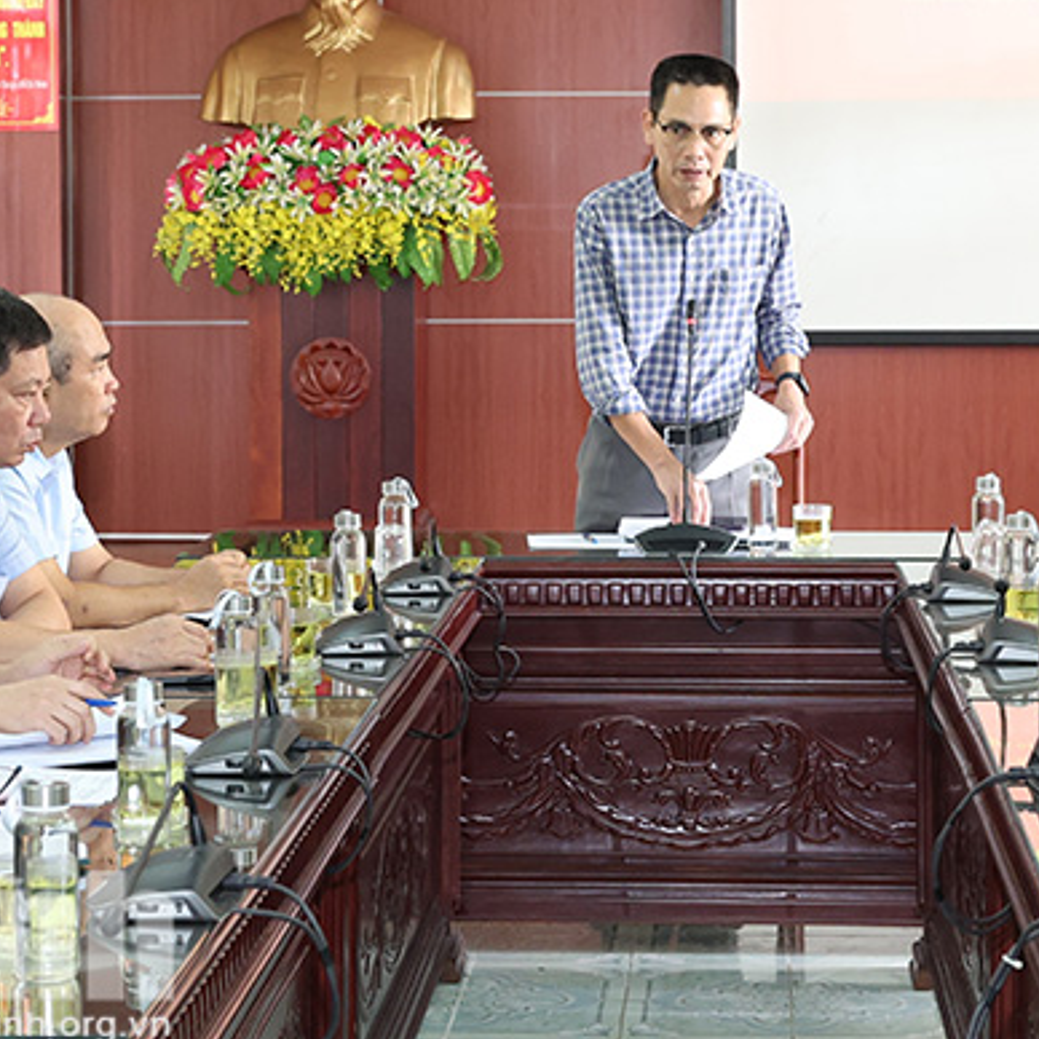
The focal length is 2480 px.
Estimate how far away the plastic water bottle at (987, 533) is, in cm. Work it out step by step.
Edge pixels: (991, 471), (988, 576)
Actual span ≈ 18.1 cm
Span in the image = sqrt((991 - 988)^2 + (576 - 471)^2) = 105 px
Depth = focal length * actual span / span in the image = 2480 * 18.1 / 105 = 427.5 cm
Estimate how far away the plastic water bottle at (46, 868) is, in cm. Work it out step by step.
Edge pixels: (44, 780), (50, 982)
Actual span ≈ 15.9 cm
Span in the image = sqrt((50 - 44)^2 + (982 - 780)^2) = 202 px
Depth = focal length * actual span / span in the image = 2480 * 15.9 / 202 = 195.2 cm
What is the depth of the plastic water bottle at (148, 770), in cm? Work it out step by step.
Edge pixels: (149, 677), (142, 859)
Actual span ≈ 17.3 cm
Span in the image = sqrt((149 - 142)^2 + (859 - 677)^2) = 182 px
Depth = focal length * actual span / span in the image = 2480 * 17.3 / 182 = 235.7 cm
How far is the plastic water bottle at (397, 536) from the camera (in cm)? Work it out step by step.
Edge pixels: (396, 476), (392, 573)
Actual span ≈ 16.7 cm
Span in the image = sqrt((396 - 392)^2 + (573 - 476)^2) = 97 px
Depth = focal length * actual span / span in the image = 2480 * 16.7 / 97 = 427.0 cm
